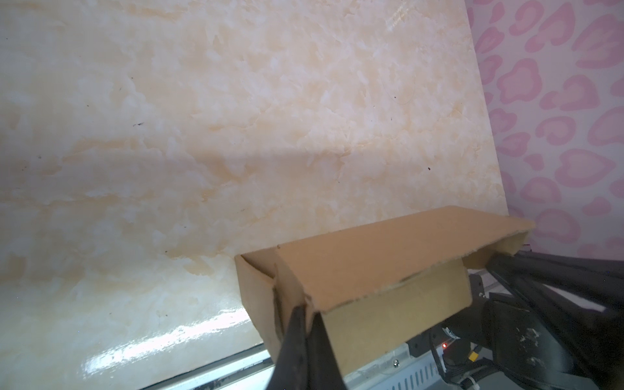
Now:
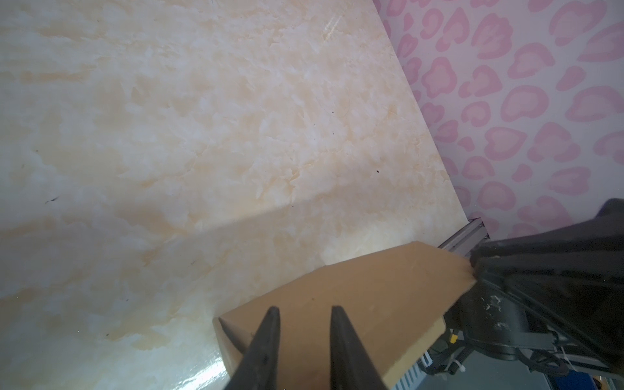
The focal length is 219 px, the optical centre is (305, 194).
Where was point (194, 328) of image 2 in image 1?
[234, 268]
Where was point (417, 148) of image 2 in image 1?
[475, 154]
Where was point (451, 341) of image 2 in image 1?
[471, 359]
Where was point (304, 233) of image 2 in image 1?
[344, 210]
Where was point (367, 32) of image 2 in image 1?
[447, 18]
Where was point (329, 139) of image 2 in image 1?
[386, 124]
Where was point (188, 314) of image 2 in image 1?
[231, 254]
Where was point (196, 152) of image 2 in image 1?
[261, 108]
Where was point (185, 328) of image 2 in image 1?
[227, 266]
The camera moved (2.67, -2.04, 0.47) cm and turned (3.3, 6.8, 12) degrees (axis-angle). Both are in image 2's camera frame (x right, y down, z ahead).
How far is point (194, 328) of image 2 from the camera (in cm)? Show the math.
Match in image 1: (234, 268)
Lens distortion: small, but non-square pixels can throw off triangulation
Estimated depth ≈ 22.3 cm
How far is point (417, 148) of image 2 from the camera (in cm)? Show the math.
Match in image 1: (475, 154)
Lens distortion: small
Without the rotation = (475, 154) rotated by (-3.3, -6.8, -12) degrees = (426, 141)
Parallax in x = 426 - 417 = 9 px, too small to triangulate
Estimated depth ≈ 51.0 cm
